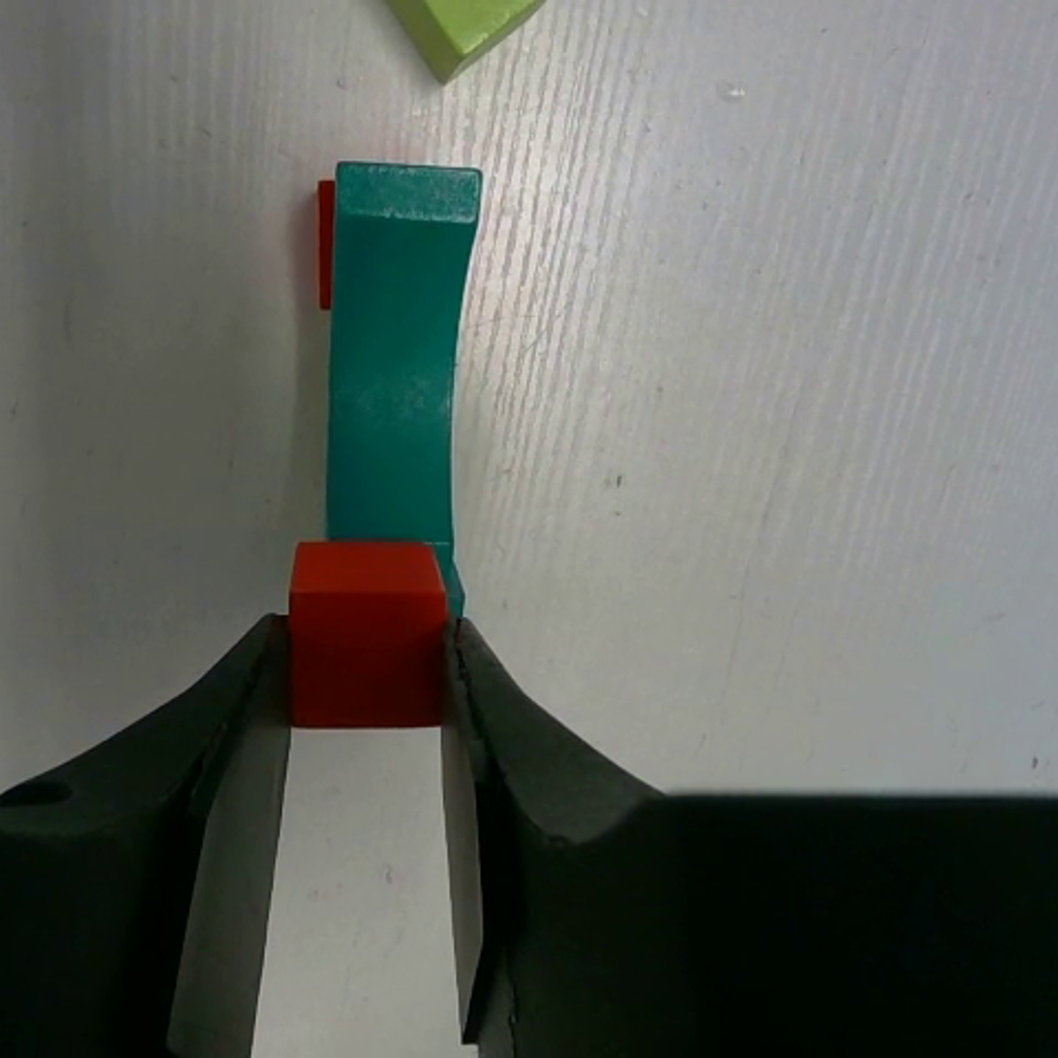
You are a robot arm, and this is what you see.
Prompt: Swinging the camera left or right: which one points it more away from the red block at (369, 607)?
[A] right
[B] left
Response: A

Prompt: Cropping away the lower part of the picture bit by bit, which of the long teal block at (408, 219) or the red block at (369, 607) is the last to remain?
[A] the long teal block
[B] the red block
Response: A

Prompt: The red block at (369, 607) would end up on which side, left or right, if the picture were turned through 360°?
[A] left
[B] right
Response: A

